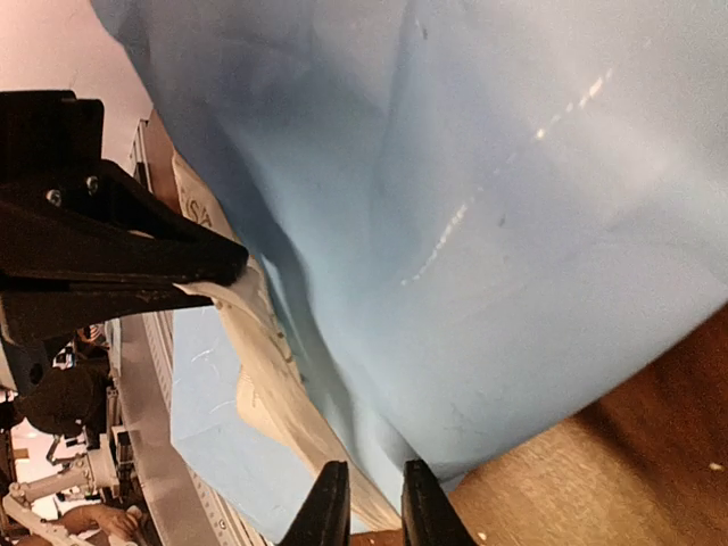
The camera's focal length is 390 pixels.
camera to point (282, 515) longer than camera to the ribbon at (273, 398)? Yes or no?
yes

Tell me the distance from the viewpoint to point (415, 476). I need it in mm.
81 mm

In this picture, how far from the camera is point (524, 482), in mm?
113 mm

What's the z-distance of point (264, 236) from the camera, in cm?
12.5 cm

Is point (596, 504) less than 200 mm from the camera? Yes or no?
yes

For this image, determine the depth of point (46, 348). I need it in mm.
103 mm

